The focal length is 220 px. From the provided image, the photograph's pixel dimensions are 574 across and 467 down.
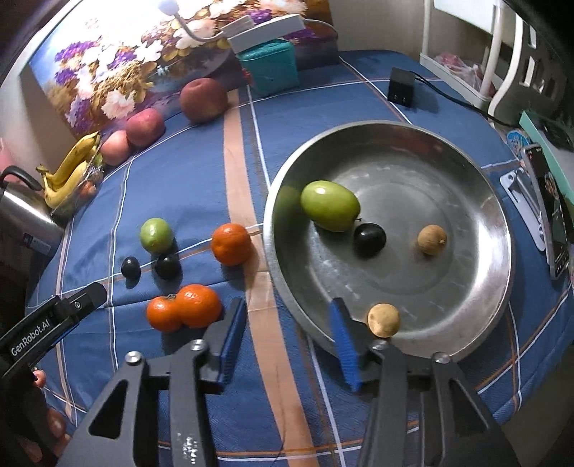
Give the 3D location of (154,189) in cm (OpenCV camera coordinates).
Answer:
(-18.3, -8.0, 26.0)

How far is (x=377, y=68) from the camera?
287 mm

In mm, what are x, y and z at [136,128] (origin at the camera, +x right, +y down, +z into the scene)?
(-260, -206, 276)

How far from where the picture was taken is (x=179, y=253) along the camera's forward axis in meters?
0.215

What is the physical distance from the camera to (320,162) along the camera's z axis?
0.201 metres

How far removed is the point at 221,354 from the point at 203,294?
0.101 meters

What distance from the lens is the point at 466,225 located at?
0.164m

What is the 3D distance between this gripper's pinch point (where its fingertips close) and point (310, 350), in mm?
57

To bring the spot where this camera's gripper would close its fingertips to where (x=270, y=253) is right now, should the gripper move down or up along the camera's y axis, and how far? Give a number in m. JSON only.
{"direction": "up", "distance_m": 0.032}

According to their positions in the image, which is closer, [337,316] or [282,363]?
[337,316]

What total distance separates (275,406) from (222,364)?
11.9cm

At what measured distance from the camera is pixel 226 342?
7.8cm

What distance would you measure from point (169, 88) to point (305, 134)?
0.296 metres

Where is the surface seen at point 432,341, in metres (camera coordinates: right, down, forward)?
(0.114, 0.073, 0.131)

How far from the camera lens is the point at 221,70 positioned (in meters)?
0.291

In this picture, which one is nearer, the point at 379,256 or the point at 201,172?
the point at 379,256

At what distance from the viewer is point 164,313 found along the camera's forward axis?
16.4cm

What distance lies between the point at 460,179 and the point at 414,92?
0.658 ft

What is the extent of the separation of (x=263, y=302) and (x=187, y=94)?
31.2 cm

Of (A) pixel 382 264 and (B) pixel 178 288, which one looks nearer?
(A) pixel 382 264

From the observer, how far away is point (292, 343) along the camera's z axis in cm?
16.4

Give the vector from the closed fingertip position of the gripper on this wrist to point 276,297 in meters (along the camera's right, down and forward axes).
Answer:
(-0.009, 0.006, 0.050)

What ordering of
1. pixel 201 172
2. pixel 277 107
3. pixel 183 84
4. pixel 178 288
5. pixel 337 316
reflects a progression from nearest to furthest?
pixel 337 316, pixel 178 288, pixel 201 172, pixel 277 107, pixel 183 84

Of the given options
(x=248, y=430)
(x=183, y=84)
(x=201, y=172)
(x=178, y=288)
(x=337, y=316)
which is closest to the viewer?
(x=337, y=316)

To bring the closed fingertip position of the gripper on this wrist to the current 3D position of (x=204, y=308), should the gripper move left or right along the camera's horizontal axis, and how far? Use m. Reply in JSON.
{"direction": "left", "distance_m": 0.065}

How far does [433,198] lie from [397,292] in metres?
0.107

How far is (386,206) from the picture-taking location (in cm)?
19.1
